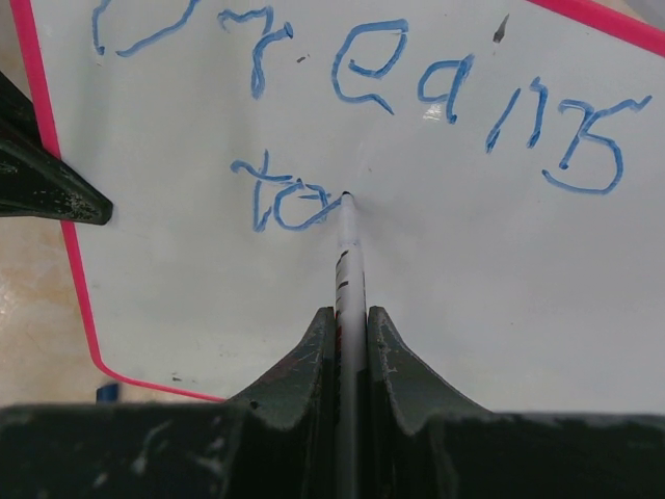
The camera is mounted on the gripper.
extra camera distance the point at (x=386, y=236) compared to the point at (x=163, y=437): 6.5 in
the point at (x=204, y=263) compared to the point at (x=204, y=373), nearer: the point at (x=204, y=263)
camera-to-point at (x=227, y=364) distance: 11.4 in
